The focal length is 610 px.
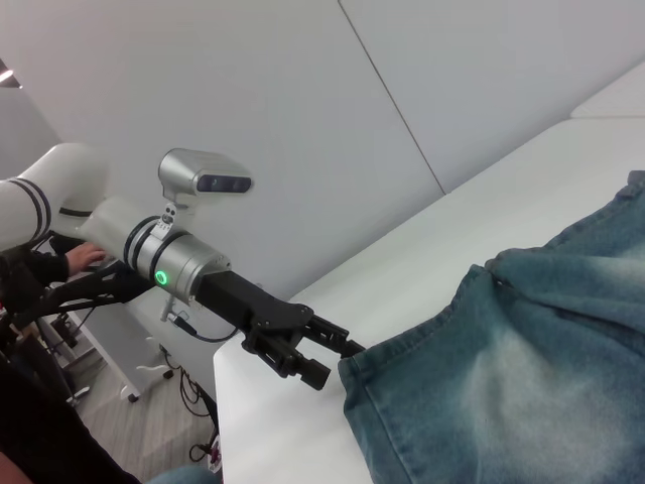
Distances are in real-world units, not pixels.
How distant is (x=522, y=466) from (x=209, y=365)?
2.013ft

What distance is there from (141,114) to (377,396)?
1.528 ft

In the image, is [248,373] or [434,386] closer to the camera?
[434,386]

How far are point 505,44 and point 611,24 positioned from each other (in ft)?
0.52

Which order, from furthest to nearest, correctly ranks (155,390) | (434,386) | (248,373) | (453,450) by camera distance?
(155,390) > (248,373) > (434,386) > (453,450)

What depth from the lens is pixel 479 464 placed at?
0.35 m

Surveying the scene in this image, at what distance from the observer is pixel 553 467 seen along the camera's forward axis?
327mm

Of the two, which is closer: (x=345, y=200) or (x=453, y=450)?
(x=453, y=450)

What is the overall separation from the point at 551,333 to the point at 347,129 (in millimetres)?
460

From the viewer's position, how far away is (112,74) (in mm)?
724

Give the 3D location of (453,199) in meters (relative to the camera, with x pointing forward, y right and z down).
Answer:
(0.806, 0.163, -0.058)

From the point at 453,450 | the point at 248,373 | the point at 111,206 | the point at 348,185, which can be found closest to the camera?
the point at 453,450

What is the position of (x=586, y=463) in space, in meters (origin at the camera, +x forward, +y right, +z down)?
(0.318, 0.132, 0.114)

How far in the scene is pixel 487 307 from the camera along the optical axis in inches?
18.97

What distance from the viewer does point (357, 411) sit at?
471mm

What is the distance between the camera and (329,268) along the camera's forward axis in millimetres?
862

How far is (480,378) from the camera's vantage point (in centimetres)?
42.5

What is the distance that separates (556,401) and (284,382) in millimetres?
309

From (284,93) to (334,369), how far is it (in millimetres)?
373

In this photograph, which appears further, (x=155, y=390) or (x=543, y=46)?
(x=155, y=390)

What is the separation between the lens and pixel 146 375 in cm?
246.0

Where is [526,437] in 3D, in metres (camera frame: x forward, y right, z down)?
(0.354, 0.113, 0.111)

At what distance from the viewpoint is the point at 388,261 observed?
29.25 inches
